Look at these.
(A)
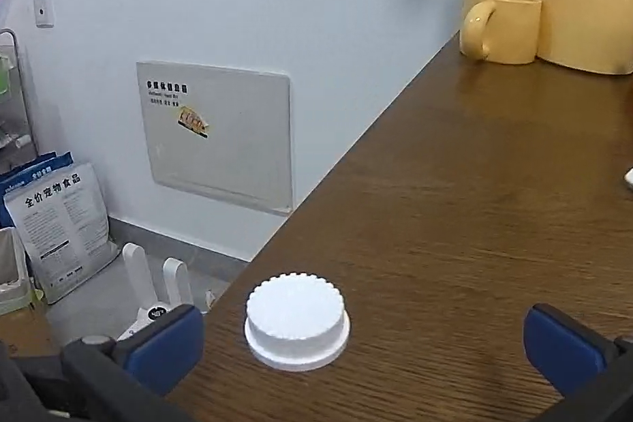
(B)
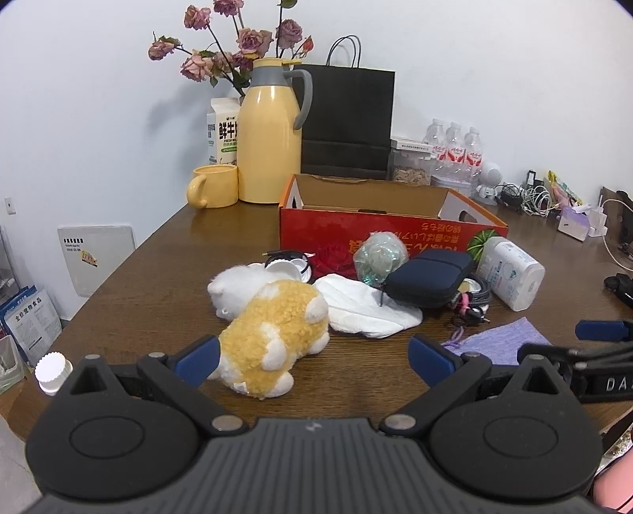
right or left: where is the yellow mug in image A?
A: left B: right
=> B
